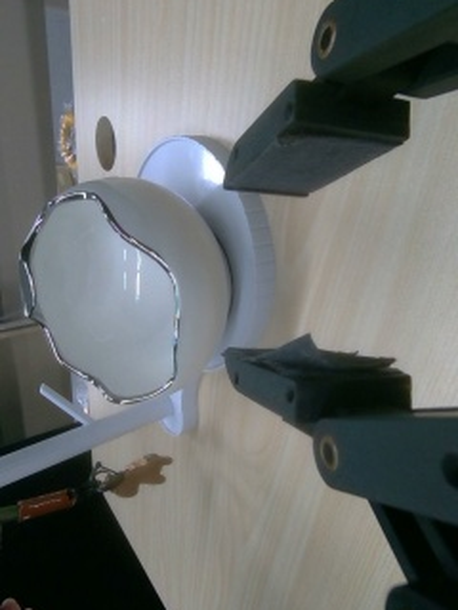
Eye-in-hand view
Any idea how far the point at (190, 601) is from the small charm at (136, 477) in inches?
I'd say 9.5in.

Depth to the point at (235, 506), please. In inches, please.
Looks like 13.5in.

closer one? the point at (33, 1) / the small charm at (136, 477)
Closer: the small charm at (136, 477)

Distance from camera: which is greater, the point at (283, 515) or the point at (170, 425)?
The farther one is the point at (170, 425).

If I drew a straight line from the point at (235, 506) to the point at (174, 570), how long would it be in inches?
Somewhere around 8.3in.

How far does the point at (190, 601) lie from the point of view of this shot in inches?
18.1in, roughly.

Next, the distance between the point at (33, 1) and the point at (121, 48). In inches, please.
I get 52.8in.

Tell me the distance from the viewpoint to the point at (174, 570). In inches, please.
About 18.9in.

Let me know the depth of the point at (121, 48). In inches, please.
It's about 13.6in away.

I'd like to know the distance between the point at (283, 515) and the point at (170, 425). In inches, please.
roughly 5.2in

